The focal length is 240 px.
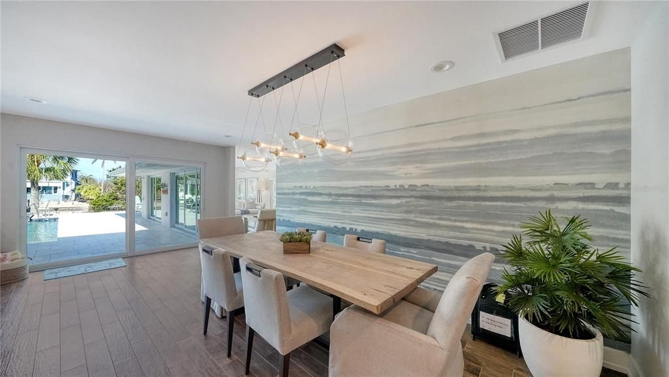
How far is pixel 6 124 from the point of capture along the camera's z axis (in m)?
3.70

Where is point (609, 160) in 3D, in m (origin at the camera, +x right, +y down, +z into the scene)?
(2.21, -0.22, 1.91)

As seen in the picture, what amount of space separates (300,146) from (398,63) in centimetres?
208

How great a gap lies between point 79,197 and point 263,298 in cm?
527

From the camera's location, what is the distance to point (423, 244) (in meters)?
2.90

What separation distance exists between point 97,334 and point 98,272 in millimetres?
2370

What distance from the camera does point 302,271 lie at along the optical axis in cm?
175

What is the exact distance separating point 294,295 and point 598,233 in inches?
101

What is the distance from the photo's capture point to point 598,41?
1.79 m

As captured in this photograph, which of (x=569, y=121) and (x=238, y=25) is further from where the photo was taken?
(x=569, y=121)

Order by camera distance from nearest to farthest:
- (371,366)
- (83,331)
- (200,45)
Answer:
(371,366) < (200,45) < (83,331)

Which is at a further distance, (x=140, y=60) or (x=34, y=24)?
(x=140, y=60)

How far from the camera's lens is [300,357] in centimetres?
198

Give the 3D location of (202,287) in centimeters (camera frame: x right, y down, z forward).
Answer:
(-145, 109, 260)

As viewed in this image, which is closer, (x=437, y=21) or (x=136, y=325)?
(x=437, y=21)

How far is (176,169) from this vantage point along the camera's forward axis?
5887 millimetres

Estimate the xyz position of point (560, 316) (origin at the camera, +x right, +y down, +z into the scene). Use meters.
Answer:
(1.51, 0.85, 1.58)

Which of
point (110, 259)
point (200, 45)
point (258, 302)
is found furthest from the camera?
point (110, 259)

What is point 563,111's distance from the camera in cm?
209

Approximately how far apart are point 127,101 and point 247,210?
6.30 metres

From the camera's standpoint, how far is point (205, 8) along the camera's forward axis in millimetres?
1529

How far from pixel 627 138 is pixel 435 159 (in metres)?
1.46

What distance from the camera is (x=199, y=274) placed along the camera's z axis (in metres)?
3.84
